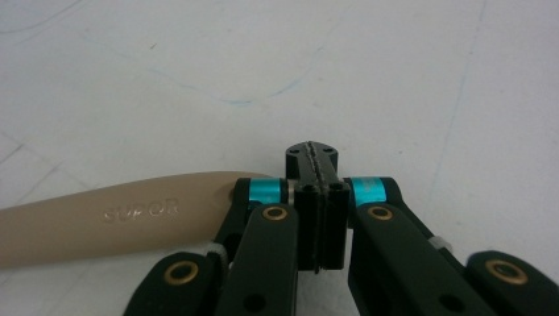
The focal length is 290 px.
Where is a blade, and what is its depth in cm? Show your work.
Pixel: (161, 212)
Edges: (127, 183), (137, 251)
Apparent size = √((137 − 127)² + (251 − 183)²) = 69 px
Physical size ≈ 2.3 cm
Depth = focal length × physical size ÷ apparent size = 290 × 2.3 ÷ 69 = 9.7 cm
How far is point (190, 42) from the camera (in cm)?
14.8
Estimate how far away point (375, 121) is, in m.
0.129
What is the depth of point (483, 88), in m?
0.142
